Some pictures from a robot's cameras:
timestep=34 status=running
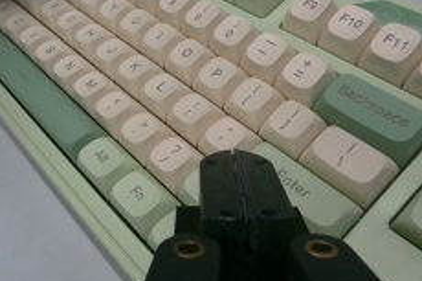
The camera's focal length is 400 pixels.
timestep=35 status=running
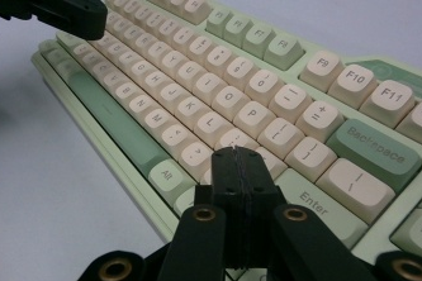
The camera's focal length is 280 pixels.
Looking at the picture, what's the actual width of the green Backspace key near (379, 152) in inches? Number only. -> 0.7
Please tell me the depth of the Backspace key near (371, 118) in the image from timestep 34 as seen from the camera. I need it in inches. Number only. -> 5.1
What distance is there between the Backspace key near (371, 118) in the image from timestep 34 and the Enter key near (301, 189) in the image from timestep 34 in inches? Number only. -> 1.3
